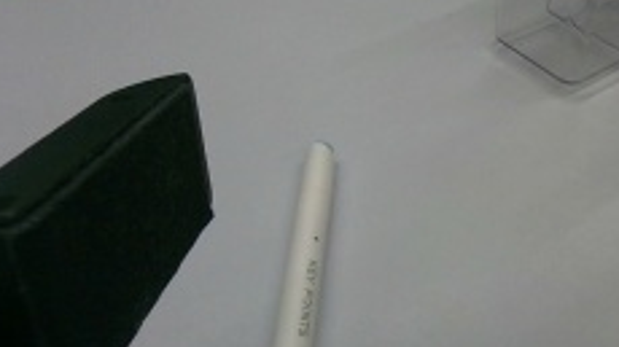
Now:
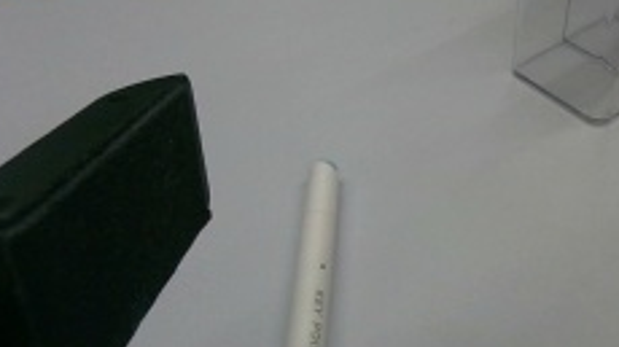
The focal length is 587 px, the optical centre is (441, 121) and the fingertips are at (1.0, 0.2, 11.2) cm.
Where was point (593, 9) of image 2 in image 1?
out of view
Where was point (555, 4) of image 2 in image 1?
out of view
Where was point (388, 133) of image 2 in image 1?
[380, 112]
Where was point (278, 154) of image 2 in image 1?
[276, 137]
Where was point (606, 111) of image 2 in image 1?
[585, 77]
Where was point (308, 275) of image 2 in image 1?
[302, 248]
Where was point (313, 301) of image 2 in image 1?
[306, 270]
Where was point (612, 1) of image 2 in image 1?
out of view
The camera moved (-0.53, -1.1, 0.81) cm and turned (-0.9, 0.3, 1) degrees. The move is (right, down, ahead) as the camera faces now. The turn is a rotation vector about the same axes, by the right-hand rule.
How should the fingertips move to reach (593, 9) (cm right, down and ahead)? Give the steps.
Match in image 1: out of view, so can't triangulate
Estimated depth ≈ 24.5 cm
Right of the camera = (x - centre x) · depth / focal length = (593 - 441) · 24.5 / 587 = 6.3 cm
Down from the camera = (y - centre y) · depth / focal length = (9 - 121) · 24.5 / 587 = -4.7 cm
From the fingertips = (right, down, depth) - fingertips = (6.3, -4.7, 24.5) - (1.0, 0.2, 11.2) = (5.3, -4.9, 13.3) cm
Between the fingers? no
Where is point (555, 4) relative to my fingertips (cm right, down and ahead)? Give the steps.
Match in image 1: out of view, so can't triangulate
Estimated depth ≈ 25.9 cm
Right of the camera = (x - centre x) · depth / focal length = (555 - 441) · 25.9 / 587 = 5.0 cm
Down from the camera = (y - centre y) · depth / focal length = (4 - 121) · 25.9 / 587 = -5.2 cm
From the fingertips = (right, down, depth) - fingertips = (5.0, -5.2, 25.9) - (1.0, 0.2, 11.2) = (4.0, -5.4, 14.7) cm
Between the fingers? no
